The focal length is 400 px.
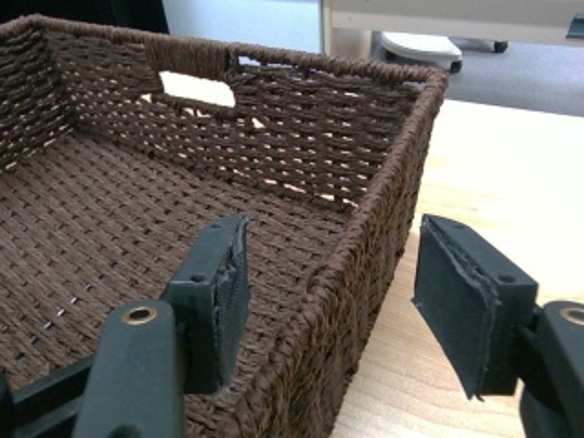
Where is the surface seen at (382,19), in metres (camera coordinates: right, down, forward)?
(0.321, -0.709, 1.394)

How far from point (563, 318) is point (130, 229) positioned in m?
0.297

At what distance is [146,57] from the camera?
0.310 m

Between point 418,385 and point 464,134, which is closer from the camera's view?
point 418,385

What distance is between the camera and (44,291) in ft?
0.884

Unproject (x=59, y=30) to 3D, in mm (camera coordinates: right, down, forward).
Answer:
(-201, -163, 343)

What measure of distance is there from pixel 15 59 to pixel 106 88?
0.079 m

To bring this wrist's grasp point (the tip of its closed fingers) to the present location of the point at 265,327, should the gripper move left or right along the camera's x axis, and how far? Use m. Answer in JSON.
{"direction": "left", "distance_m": 0.026}

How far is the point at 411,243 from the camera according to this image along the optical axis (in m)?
0.291

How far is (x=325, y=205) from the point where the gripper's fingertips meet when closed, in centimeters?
18.8

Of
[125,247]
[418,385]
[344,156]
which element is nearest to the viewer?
[418,385]

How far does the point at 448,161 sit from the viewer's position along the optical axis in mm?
359

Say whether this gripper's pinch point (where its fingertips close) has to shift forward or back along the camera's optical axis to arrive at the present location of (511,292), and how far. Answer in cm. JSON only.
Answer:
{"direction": "back", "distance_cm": 4.2}

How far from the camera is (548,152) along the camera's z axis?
0.357 metres

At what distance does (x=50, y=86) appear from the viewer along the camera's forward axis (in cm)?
37.6

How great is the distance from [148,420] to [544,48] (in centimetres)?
238.3

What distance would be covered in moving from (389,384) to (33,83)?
1.276ft

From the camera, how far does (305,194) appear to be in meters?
0.301

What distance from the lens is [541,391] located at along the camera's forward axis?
0.065 meters

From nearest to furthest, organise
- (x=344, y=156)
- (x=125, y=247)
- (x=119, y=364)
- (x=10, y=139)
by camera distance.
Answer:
1. (x=119, y=364)
2. (x=344, y=156)
3. (x=125, y=247)
4. (x=10, y=139)

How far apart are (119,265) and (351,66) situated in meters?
0.205

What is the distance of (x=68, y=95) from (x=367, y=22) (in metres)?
1.291

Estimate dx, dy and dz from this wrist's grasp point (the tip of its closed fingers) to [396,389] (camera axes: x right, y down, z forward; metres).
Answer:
(0.047, 0.087, 0.102)

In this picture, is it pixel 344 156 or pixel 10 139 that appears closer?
pixel 344 156

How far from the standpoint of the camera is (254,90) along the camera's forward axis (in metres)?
0.277

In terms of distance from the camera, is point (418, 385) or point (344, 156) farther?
point (344, 156)

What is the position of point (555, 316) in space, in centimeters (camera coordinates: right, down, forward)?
(4.4, 1.6, 6.5)
